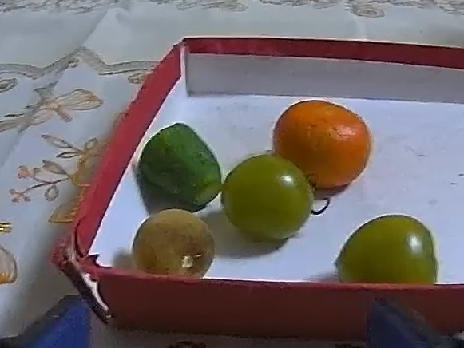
Prompt: To stack the orange at (323,143) on top of the small yellowish fruit at (173,243), which way across the picture must the orange at (323,143) be moved, left or right?
A) right B) left
Response: B) left

Prompt: If the green tomato at (386,251) were shoved to the right across the picture, would it head toward the middle or the edge?
A) the middle B) the edge
Response: B) the edge

Prompt: Someone meant to say 'the left one' of the green tomato at (386,251) and the cucumber chunk, as the camera sees them, but said 'the right one' by mistake. Which did they intend, the cucumber chunk or the green tomato at (386,251)?
A) the cucumber chunk B) the green tomato
Response: A) the cucumber chunk

Prompt: If the cucumber chunk and the orange at (323,143) traded places, would the cucumber chunk end up to the left or right of the orange at (323,143)?
A) right B) left
Response: A) right

Prompt: If y coordinates were measured upward from the bottom edge of the photo, which of the green tomato at (386,251) or the cucumber chunk would have the larger y?
A) the cucumber chunk B) the green tomato
Response: A) the cucumber chunk

